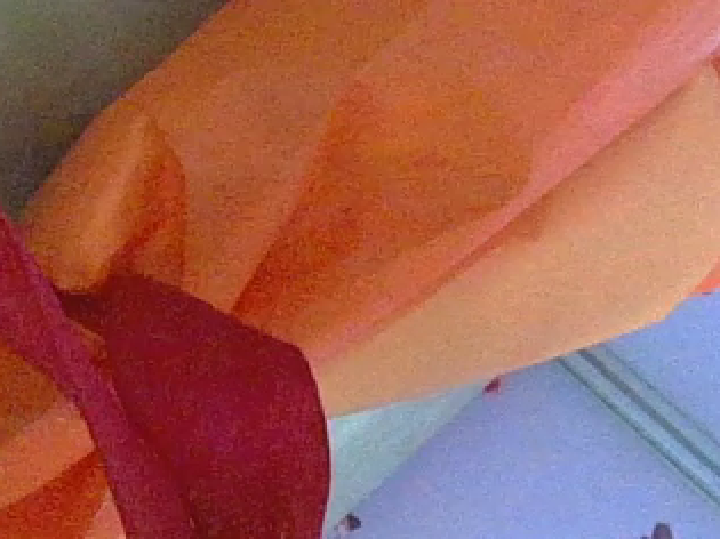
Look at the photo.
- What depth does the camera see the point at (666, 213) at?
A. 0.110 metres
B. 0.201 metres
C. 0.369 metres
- B
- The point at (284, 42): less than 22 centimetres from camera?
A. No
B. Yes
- B
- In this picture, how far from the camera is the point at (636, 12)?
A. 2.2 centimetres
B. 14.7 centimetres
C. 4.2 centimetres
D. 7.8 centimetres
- B
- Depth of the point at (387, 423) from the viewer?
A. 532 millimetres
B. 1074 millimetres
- A
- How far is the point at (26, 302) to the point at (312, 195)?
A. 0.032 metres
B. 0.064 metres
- B
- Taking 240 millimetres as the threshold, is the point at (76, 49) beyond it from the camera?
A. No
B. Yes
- A
